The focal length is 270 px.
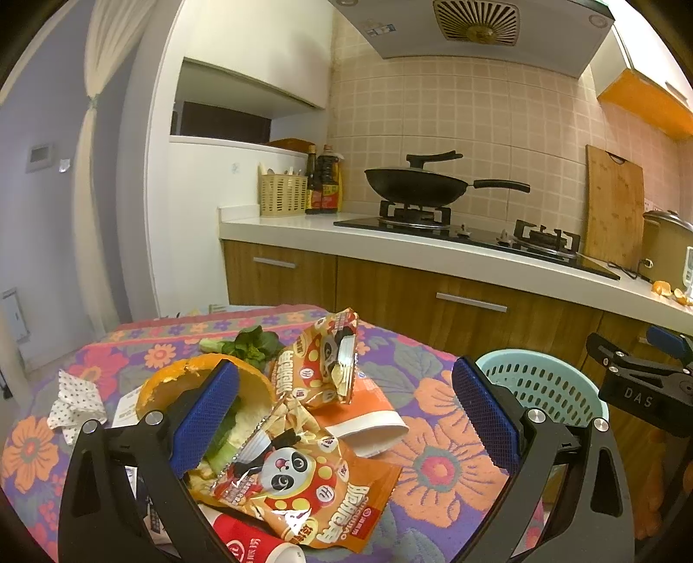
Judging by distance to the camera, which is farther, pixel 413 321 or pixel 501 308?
pixel 413 321

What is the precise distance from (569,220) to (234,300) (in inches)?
49.56

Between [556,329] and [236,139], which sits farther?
[236,139]

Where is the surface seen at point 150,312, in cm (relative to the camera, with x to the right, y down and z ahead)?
(-56.4, 7.2, 61.3)

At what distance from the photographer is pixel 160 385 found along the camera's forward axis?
0.117 m

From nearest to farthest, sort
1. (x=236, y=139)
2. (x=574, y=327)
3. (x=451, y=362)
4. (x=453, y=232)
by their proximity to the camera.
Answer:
(x=451, y=362) < (x=574, y=327) < (x=453, y=232) < (x=236, y=139)

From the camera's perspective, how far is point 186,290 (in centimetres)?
65.7

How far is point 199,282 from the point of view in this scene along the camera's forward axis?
692 mm

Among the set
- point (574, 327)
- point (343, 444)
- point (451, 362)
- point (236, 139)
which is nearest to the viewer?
point (343, 444)

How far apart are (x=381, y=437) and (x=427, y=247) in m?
0.376

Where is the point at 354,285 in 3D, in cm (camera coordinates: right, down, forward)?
(1.8, -0.3, 58.5)

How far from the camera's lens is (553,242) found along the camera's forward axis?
55.1cm

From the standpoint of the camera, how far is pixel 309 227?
603 millimetres

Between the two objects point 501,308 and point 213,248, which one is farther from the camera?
point 213,248

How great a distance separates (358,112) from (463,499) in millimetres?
1269

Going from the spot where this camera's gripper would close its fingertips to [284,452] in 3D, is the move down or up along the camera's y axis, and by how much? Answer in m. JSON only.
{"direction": "down", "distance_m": 0.070}

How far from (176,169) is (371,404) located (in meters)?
0.699

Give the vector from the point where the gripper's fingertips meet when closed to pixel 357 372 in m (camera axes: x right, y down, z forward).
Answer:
(0.010, 0.040, 0.095)

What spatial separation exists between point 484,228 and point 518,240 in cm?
29.9

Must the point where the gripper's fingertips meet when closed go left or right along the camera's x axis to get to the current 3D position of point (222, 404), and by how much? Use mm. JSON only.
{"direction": "left", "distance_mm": 48}

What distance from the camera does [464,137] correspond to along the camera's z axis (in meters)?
0.849

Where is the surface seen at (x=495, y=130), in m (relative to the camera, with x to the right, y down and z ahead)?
(0.572, -0.606, 0.781)

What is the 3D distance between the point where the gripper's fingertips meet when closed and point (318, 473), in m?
0.081

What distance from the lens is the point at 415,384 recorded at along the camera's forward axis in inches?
10.54

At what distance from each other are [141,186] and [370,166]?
0.879 metres

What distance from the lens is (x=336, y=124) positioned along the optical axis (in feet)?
3.482

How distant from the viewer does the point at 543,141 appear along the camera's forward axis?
699 mm
